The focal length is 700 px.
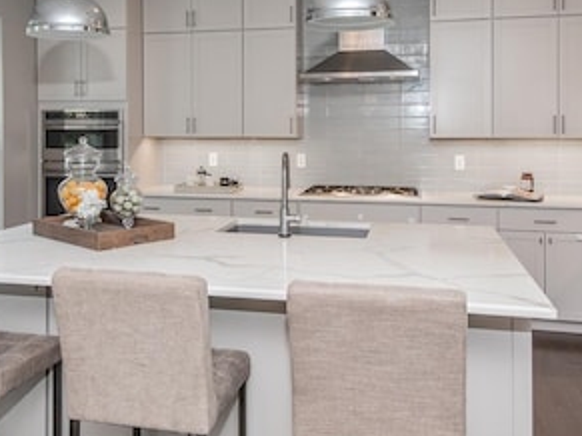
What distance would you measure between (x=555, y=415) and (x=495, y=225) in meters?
1.55

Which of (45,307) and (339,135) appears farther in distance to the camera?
(339,135)

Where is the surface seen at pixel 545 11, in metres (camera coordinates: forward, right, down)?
(4.96, 1.73, -1.44)

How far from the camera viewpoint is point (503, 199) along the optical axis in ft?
16.4

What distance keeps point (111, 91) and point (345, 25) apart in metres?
3.05

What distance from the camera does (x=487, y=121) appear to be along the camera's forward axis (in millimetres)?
5142

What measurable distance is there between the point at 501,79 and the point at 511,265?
9.46ft

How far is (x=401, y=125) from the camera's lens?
216 inches

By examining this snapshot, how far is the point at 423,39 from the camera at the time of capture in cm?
535

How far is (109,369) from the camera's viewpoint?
1.99m

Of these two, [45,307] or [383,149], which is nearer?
[45,307]

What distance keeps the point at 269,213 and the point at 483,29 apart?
1994mm

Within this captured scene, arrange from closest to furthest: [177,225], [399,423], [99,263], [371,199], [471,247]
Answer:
[399,423], [99,263], [471,247], [177,225], [371,199]

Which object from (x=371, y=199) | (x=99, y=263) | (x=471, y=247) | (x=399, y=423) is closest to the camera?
(x=399, y=423)

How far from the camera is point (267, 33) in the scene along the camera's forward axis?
523 centimetres

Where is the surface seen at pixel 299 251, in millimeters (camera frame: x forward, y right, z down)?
(2723, 22, 120)

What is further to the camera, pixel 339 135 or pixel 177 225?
pixel 339 135

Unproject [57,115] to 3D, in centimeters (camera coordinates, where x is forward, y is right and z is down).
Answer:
(523, -183, -80)

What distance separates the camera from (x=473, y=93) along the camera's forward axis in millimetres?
5124

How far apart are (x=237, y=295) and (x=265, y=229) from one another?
1502 millimetres

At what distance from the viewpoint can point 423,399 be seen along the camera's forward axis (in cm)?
192

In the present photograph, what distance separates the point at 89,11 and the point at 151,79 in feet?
9.12

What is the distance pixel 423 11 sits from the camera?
209 inches
